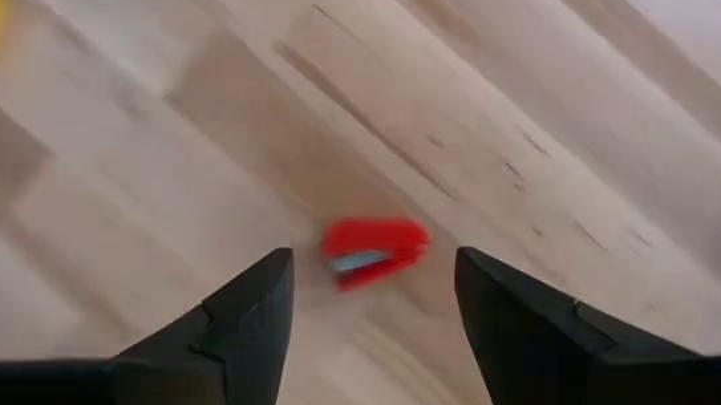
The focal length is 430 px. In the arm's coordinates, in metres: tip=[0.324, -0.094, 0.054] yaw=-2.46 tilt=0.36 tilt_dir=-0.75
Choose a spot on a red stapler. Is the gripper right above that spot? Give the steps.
Red stapler: pixel (373, 250)
Going straight down, the gripper lands at: (375, 240)
Offset right in the picture ≈ -0.001 m
Offset up in the picture ≈ -0.004 m
Picture right, in the arm's axes = (cos(yaw), sin(yaw)) = (cos(-2.46), sin(-2.46)) = (-0.777, -0.630)
Picture up, in the arm's axes = (-sin(yaw), cos(yaw)) = (0.630, -0.777)
Move = offset right · picture right + offset up · picture up = -0.001 · (-0.777, -0.630) + (-0.004) · (0.630, -0.777) = (-0.002, 0.004) m
Goal = tip + move = (0.324, -0.094) + (-0.002, 0.004) = (0.322, -0.090) m
Distance to move = √((-0.002)² + 0.004²) = 0.004 m
Lined up (within 0.02 m)? 0.004 < 0.02, so yes
